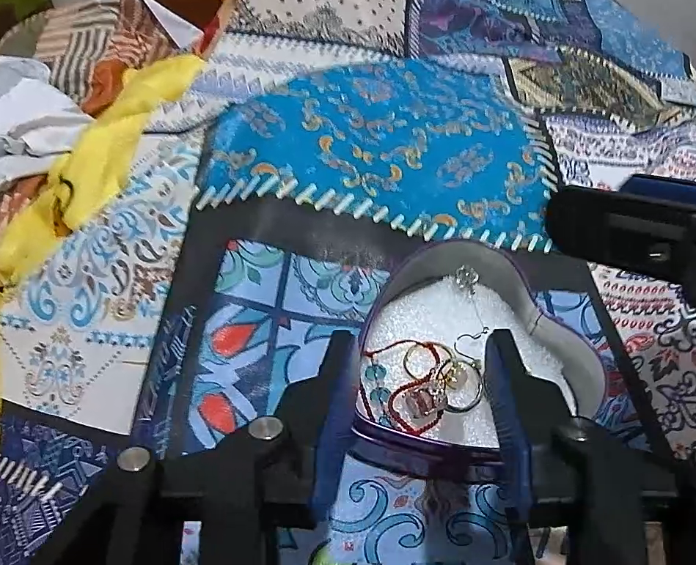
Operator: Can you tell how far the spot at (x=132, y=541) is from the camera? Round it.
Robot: It's about 0.06 metres away.
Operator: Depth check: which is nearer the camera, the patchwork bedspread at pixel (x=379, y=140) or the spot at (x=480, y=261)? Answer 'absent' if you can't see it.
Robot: The spot at (x=480, y=261) is closer to the camera.
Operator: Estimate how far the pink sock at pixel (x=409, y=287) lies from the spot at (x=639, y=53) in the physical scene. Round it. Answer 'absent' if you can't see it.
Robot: absent
